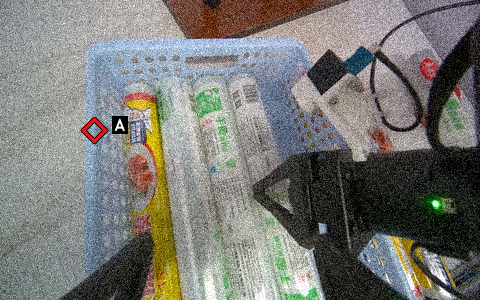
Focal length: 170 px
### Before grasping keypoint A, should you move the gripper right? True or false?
False.

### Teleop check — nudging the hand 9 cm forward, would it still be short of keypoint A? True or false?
False.

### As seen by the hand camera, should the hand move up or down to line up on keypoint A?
up

